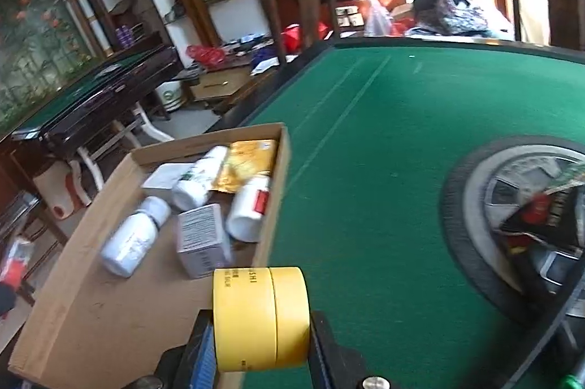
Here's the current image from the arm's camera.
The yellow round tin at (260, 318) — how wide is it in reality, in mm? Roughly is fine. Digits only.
32
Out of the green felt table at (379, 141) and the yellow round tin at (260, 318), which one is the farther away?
green felt table
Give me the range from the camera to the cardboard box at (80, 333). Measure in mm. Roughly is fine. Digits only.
277
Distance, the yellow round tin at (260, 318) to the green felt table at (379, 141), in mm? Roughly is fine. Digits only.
297
